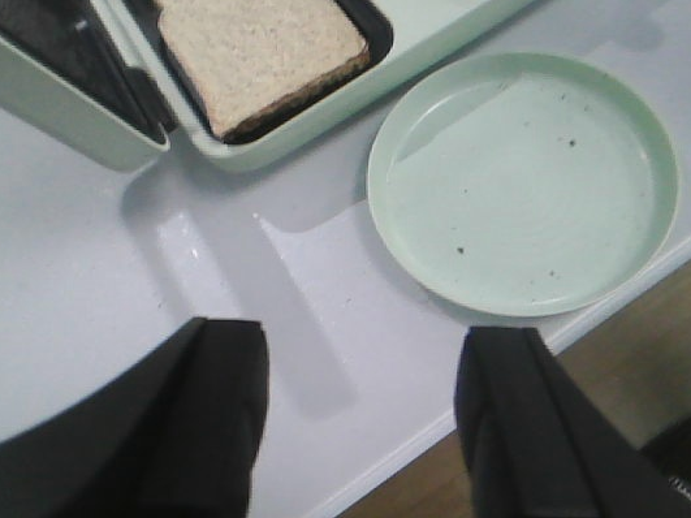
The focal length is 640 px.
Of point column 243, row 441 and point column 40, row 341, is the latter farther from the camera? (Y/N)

Y

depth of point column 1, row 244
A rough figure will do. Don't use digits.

Four hundred seventy-six millimetres

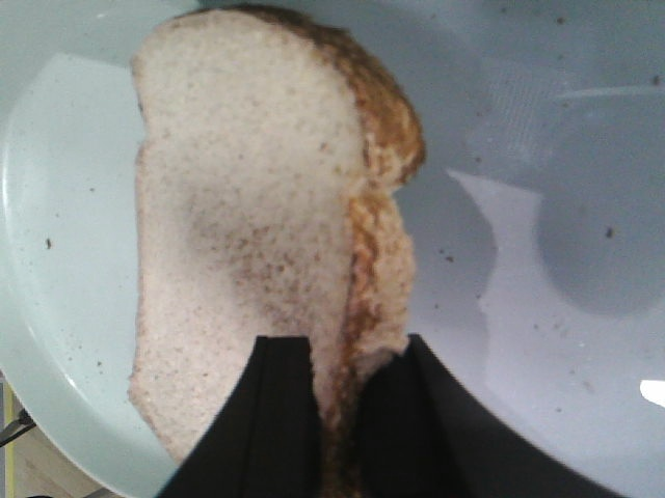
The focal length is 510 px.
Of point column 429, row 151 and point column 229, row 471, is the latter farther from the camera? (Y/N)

N

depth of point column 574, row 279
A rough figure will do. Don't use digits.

One hundred fifteen millimetres

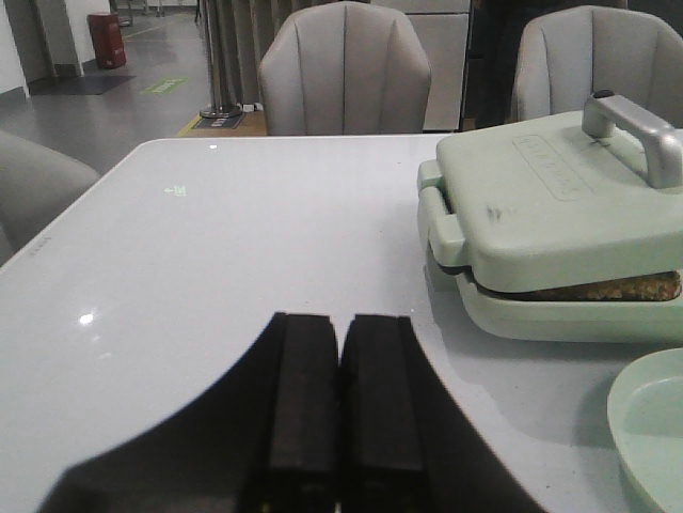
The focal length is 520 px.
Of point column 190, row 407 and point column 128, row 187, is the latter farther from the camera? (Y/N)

Y

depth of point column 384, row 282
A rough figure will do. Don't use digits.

Four hundred ninety-seven millimetres

